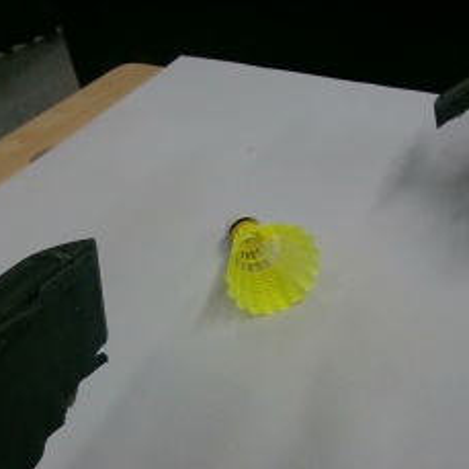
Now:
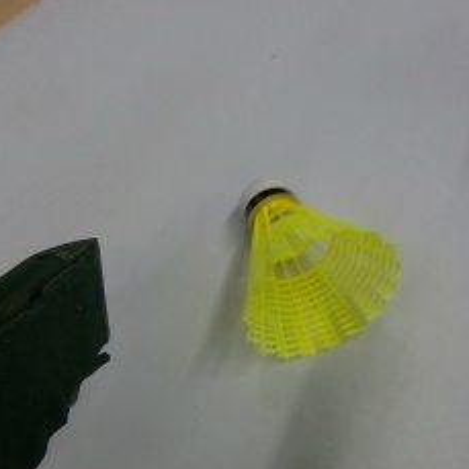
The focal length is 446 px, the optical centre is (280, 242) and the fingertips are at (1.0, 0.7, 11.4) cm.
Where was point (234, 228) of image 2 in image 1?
[222, 247]
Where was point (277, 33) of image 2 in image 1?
[252, 134]
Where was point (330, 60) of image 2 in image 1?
[287, 148]
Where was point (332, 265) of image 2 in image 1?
[283, 261]
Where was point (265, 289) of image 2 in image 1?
[240, 276]
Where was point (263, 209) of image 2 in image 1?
[238, 231]
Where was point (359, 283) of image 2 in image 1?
[297, 268]
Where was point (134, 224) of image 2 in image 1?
[151, 249]
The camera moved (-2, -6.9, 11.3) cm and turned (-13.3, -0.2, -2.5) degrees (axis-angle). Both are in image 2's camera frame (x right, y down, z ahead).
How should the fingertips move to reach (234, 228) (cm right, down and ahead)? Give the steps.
In image 1: (222, 247)
Lens distortion: small
With the camera's turn undone = (222, 247) rotated by (13.3, 0.2, 2.5) degrees = (224, 139)
Shift in y = 139 - 228 = -89 px
Pixels from centre = 139 - 242 = -103 px
Depth = (focal length * move down - pixels from centre * move ahead) / shift = (446 * (-6.9) - (-103) * 11.3) / (-89) = (-3077.4 - (-1163.9)) / (-89) = -1913.5 / (-89) = 21.5 cm
Right of the camera = (x - centre x) * depth / focal length = (234 - 280) * 21.5 / 446 = -2.2 cm
Down from the camera = (y - centre y) * depth / focal length = (228 - 242) * 21.5 / 446 = -0.7 cm
Offset = (right, down, depth) - fingertips = (-2.2, -0.7, 21.5) - (1.0, 0.7, 11.4) = (-3.2, -1.4, 10.1) cm
If I closed now, would that point be between the fingertips? no
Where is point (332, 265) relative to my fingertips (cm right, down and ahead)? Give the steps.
In image 1: (283, 261)
Lens distortion: small
With the camera's turn undone = (283, 261) rotated by (13.3, 0.2, 2.5) degrees = (286, 157)
Shift in y = 157 - 265 = -108 px
Pixels from centre = 157 - 242 = -85 px
Depth = (focal length * move down - pixels from centre * move ahead) / shift = (446 * (-6.9) - (-85) * 11.3) / (-108) = (-3077.4 - (-960.5)) / (-108) = -2116.9 / (-108) = 19.6 cm
Right of the camera = (x - centre x) * depth / focal length = (332 - 280) * 19.6 / 446 = 2.3 cm
Down from the camera = (y - centre y) * depth / focal length = (265 - 242) * 19.6 / 446 = 1.0 cm
Offset = (right, down, depth) - fingertips = (2.3, 1.0, 19.6) - (1.0, 0.7, 11.4) = (1.3, 0.3, 8.2) cm
If I closed now, would that point be between the fingertips? no
